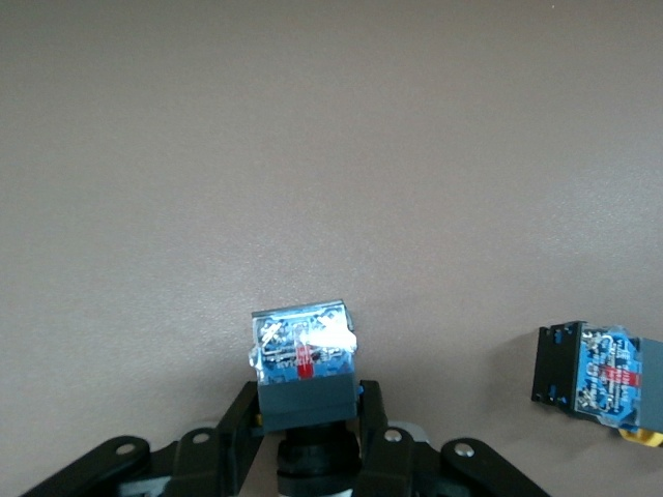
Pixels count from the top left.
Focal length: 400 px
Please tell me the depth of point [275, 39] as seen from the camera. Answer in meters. The depth is 0.201 meters.
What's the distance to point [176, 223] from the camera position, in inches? It's roughly 6.8 inches from the lens.
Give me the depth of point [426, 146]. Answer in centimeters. Around 19.4 centimeters.
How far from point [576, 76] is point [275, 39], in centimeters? Approximately 16.2 centimeters.
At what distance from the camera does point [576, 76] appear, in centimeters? I'd say 21.5 centimeters.
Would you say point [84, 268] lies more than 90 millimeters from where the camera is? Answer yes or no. yes
